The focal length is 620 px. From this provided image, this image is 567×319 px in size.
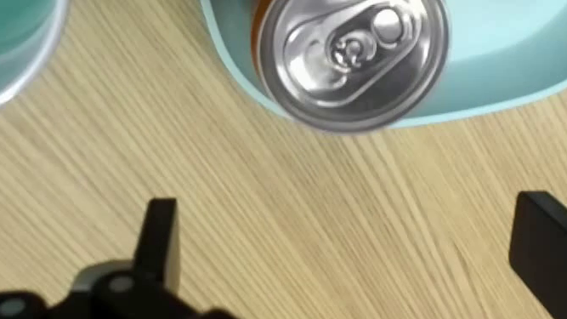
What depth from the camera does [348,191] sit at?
0.326m

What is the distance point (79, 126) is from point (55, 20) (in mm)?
150

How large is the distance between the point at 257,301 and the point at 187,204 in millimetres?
76

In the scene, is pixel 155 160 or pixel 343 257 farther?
pixel 343 257

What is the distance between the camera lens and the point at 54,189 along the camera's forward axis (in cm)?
30.9

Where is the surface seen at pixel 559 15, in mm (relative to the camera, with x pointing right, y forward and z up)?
(122, 287, 64)

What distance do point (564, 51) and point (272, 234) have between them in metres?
0.164

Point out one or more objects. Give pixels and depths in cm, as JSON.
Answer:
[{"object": "orange can", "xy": [356, 38], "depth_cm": 17.5}, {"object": "teal tray", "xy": [518, 68], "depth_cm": 28.7}]

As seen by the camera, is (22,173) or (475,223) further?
(475,223)

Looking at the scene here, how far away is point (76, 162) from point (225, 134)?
7.6cm

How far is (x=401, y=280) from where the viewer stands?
357 millimetres

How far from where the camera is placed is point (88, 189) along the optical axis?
0.311m

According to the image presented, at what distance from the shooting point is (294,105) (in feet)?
0.604

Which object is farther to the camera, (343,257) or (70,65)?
(343,257)

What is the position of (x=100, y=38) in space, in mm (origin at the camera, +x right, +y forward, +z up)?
(-83, 275, 55)

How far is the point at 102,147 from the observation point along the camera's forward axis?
11.84 inches

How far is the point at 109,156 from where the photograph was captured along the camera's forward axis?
0.303m

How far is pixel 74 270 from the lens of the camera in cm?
33.3
